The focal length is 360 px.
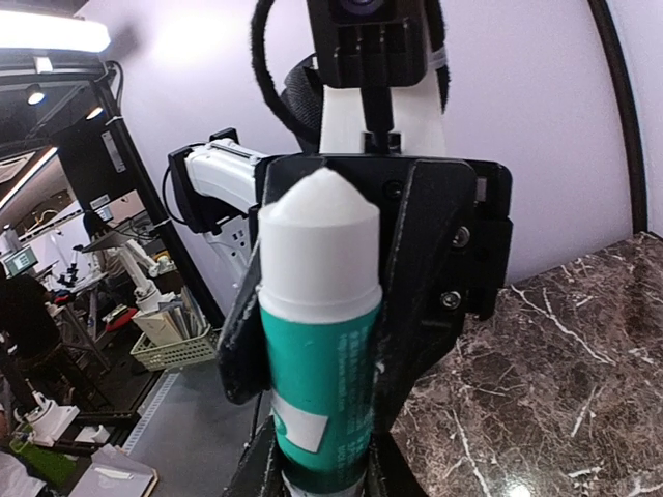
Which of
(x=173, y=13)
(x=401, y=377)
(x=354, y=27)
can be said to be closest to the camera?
(x=401, y=377)

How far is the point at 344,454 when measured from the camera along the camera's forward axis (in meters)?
0.07

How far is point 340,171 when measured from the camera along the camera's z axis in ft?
0.39

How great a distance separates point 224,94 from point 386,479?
0.68 meters

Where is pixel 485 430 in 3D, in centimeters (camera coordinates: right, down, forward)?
(21.2, 23.5, 38.6)

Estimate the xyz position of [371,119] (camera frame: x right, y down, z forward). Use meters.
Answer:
(0.018, -0.046, 0.119)

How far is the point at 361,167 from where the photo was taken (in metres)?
0.12

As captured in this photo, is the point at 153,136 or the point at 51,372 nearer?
the point at 153,136

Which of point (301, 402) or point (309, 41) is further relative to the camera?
point (309, 41)

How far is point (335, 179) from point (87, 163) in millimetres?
901

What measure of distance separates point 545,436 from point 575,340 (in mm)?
177

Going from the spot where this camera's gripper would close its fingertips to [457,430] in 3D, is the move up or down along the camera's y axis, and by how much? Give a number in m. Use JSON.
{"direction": "down", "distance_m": 0.189}

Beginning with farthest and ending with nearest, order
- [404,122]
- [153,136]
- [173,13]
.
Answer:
[153,136]
[173,13]
[404,122]

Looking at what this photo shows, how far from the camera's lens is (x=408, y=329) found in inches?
2.44

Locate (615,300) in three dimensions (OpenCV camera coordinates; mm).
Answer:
(492, 87, 449)

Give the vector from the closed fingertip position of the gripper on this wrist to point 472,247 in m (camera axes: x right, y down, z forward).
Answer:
(0.053, -0.052, 0.023)

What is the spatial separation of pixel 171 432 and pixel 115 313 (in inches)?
98.25

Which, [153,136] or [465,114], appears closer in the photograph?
[465,114]

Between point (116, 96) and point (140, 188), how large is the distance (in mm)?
213

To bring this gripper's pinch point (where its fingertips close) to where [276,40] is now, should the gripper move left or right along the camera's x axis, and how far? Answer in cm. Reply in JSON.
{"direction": "left", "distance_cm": 8.2}

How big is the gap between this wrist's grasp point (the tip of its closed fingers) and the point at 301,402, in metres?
0.04

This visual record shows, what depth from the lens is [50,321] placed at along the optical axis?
2.08 metres

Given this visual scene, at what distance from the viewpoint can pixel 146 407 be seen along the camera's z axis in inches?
28.86

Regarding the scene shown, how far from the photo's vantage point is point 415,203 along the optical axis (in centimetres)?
8.6

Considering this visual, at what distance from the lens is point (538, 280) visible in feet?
1.98

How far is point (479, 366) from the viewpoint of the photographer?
49.2 cm

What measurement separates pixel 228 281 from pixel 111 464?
0.48 meters
